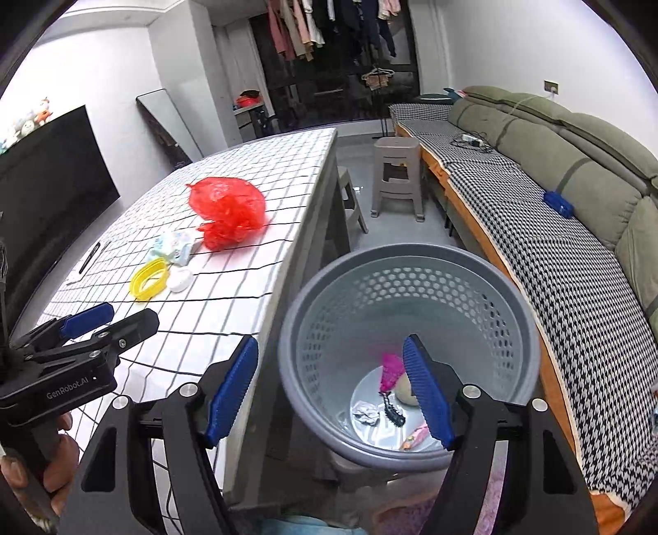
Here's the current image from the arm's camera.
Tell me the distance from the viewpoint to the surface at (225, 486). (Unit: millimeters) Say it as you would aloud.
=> one hundred twenty millimetres
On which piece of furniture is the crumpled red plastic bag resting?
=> On the table
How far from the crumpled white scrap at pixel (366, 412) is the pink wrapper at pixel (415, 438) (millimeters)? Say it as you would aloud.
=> one hundred millimetres
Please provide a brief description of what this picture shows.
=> A gripper is in a living room with a cloth-covered table, a long cushioned seat, and a plastic basket containing a few small items of litter.
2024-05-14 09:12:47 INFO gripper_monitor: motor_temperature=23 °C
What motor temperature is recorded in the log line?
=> The recorded motor temperature is 23 °C.
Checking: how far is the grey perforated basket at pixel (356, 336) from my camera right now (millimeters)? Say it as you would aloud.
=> three hundred eighty-three millimetres
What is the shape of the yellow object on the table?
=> The yellow object is ring-shaped.
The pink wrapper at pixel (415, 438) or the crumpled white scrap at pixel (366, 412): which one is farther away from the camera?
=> the crumpled white scrap
